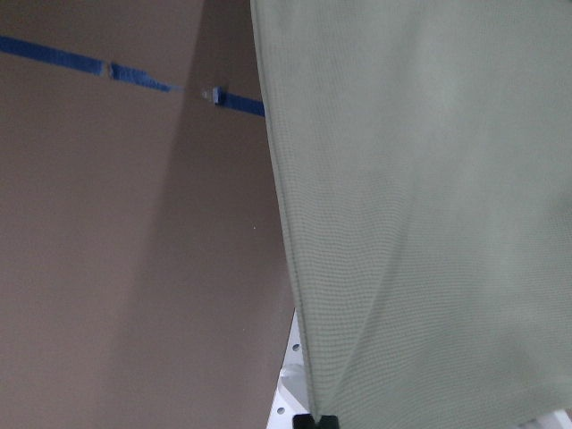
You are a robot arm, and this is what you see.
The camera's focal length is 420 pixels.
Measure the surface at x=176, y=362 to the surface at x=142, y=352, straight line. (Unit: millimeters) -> Approximately 29 millimeters
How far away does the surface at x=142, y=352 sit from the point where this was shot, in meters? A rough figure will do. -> Approximately 0.34 meters
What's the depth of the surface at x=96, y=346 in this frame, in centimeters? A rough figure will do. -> Approximately 33 centimeters
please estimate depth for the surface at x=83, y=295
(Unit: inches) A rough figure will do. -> Approximately 12 inches
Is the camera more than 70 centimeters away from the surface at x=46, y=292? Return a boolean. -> False
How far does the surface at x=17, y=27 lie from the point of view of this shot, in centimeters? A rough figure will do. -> Approximately 27 centimeters
